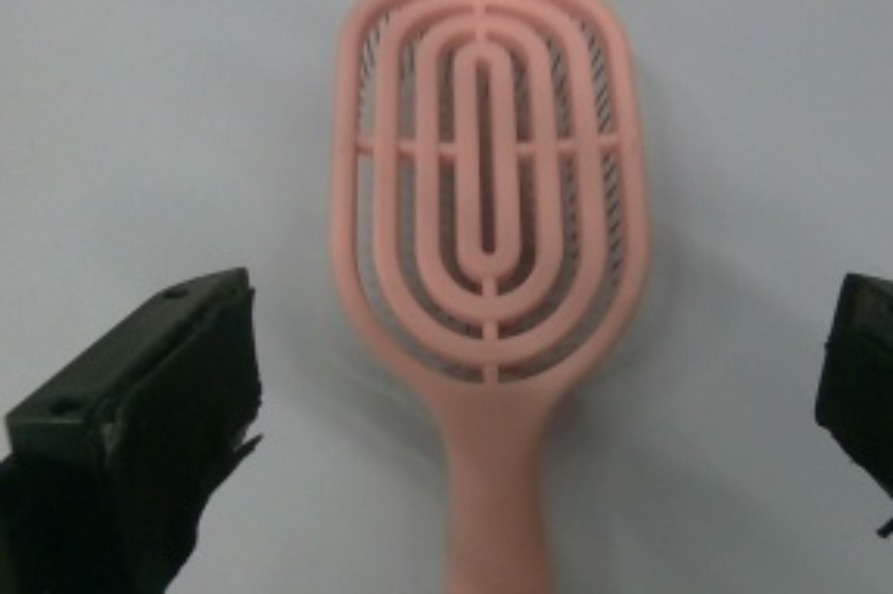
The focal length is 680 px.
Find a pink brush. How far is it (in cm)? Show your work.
Location: (490, 206)
Edge pixels: (346, 307), (633, 307)
Size in pixels = 633 - 346 = 287 px
Physical size ≈ 6.3 cm
Depth = focal length * physical size / size in pixels = 680 * 6.3 / 287 = 14.9 cm
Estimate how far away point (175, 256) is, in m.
0.183
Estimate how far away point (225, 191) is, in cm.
18.9
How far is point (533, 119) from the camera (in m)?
0.161
